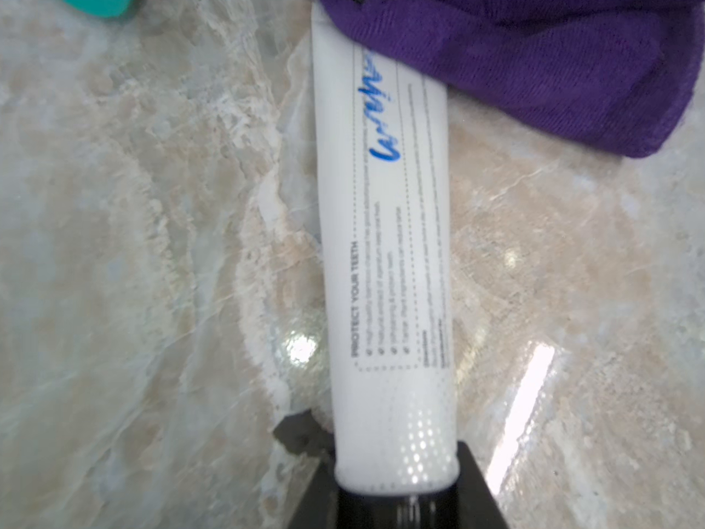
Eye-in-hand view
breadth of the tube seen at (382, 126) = 3.4 centimetres.
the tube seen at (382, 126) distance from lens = 11.2 centimetres.
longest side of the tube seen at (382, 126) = 11.5 centimetres.
